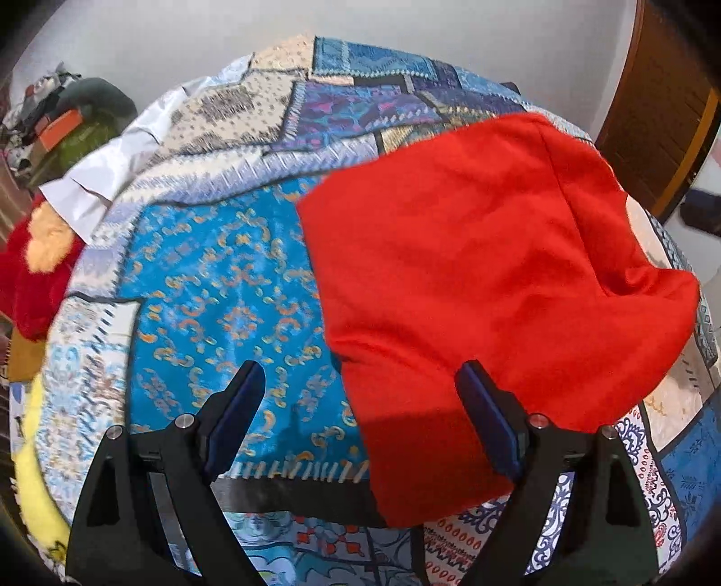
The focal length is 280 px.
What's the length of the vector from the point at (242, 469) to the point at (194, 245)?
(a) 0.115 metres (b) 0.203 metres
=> (b)
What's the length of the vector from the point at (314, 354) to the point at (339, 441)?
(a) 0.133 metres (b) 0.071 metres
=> (b)
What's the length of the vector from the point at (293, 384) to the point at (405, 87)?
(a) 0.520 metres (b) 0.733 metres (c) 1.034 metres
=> (a)
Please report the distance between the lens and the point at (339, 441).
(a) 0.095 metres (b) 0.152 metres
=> (b)
